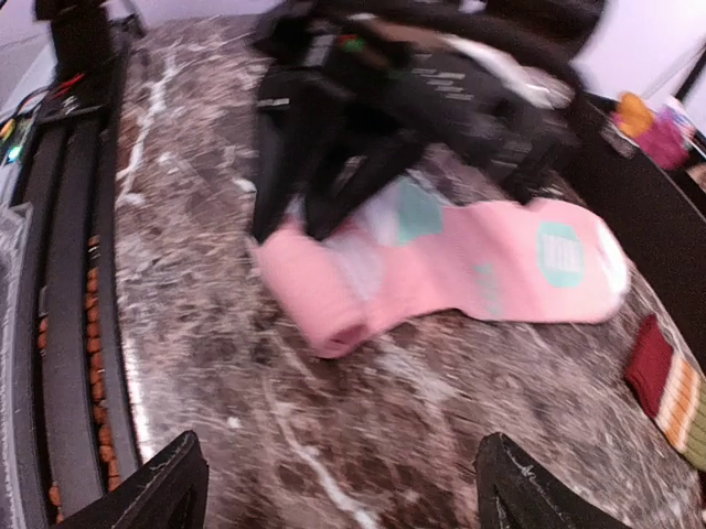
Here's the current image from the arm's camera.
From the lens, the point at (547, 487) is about 0.062 metres away.
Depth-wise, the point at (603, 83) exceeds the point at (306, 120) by 0.385 metres.
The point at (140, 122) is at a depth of 0.248 metres.
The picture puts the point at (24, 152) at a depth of 0.209 metres.
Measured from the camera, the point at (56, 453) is 0.112 metres away.
